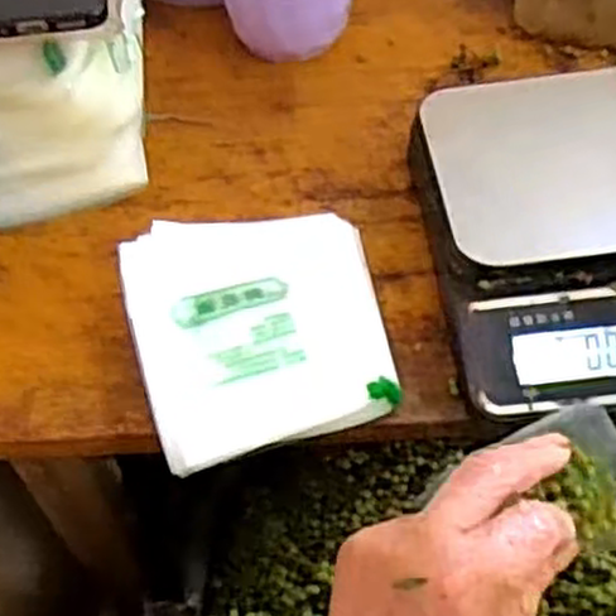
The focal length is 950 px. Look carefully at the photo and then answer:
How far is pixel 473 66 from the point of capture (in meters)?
0.662

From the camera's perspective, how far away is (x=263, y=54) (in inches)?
26.61

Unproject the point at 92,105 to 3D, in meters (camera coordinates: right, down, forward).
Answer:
(-0.128, -0.121, 0.559)

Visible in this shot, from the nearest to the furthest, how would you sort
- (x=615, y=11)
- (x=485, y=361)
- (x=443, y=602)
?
(x=443, y=602) < (x=485, y=361) < (x=615, y=11)

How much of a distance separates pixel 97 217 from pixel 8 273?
6.8 centimetres

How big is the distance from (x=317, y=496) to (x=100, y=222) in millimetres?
222

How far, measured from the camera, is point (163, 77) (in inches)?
27.07

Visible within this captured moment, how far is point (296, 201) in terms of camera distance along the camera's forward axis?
600 millimetres

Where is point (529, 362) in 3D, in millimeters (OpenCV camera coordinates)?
(112, 28, 484)

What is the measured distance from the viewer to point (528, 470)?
13.53 inches

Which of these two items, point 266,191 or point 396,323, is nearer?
point 396,323

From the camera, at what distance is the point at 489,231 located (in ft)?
1.644

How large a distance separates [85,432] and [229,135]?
24.3 cm

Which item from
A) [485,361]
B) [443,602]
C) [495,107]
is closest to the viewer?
[443,602]

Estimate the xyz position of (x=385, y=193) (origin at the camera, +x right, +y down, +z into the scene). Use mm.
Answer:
(49, -72, 601)

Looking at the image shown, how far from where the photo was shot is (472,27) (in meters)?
0.704

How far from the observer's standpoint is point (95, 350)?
0.535 m

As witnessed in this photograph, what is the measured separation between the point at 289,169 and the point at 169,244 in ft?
0.403

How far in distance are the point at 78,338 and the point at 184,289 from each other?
0.074 metres

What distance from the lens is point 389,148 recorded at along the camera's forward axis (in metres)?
0.627

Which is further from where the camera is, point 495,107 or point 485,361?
point 495,107

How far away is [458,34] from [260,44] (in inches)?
5.80

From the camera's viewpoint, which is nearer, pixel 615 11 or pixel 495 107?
pixel 495 107
